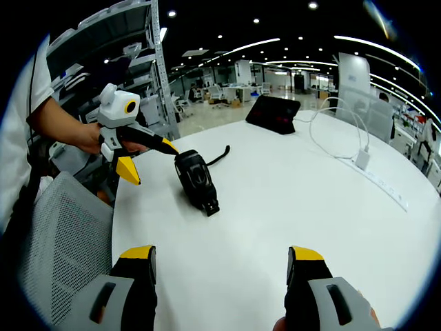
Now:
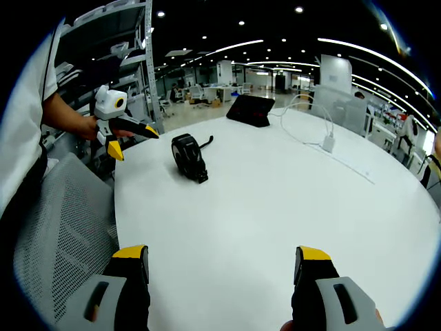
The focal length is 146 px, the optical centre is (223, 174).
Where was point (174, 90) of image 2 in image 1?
[193, 90]
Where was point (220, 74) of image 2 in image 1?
[238, 74]
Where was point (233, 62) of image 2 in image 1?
[251, 61]
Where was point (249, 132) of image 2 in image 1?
[270, 139]
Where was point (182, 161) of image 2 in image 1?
[187, 187]
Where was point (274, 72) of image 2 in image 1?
[293, 71]
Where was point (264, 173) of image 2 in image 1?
[291, 204]
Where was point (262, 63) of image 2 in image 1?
[280, 63]
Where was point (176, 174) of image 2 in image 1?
[181, 199]
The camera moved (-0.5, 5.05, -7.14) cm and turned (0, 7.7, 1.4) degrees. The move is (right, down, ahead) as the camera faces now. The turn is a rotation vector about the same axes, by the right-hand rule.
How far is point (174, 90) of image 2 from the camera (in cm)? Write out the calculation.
Same point in image 1: (193, 90)
Lens distortion: too large to triangulate
Depth: about 466.4 cm
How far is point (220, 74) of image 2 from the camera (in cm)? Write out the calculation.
Same point in image 1: (238, 74)
Lens distortion: too large to triangulate
Depth: about 475.7 cm
